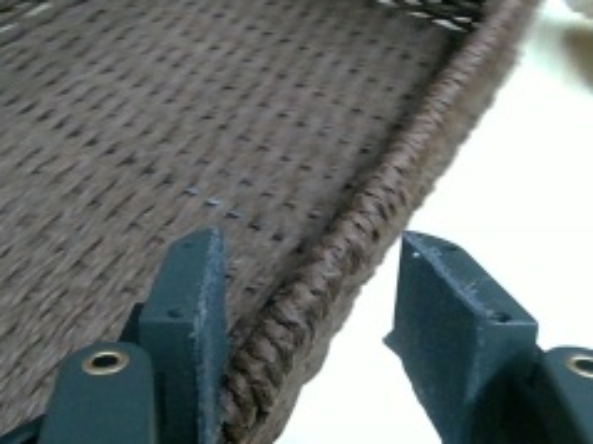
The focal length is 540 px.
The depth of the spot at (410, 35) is 13 inches.
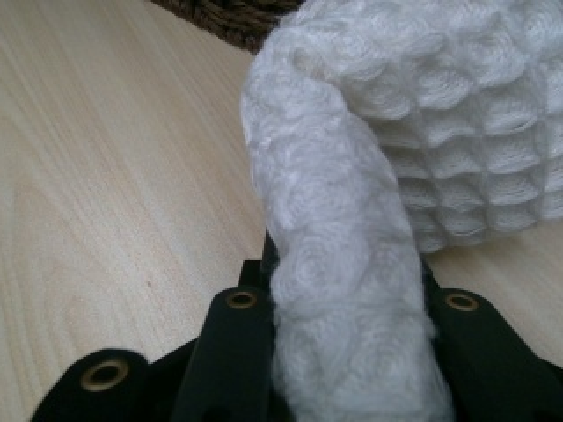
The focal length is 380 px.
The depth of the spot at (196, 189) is 5 inches.
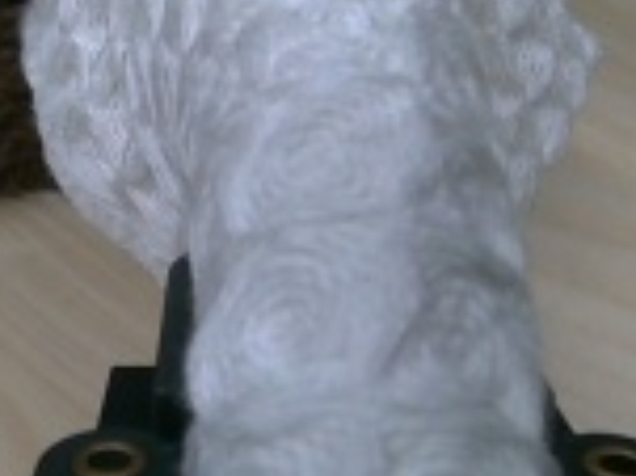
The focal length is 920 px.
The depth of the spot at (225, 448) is 3 inches.
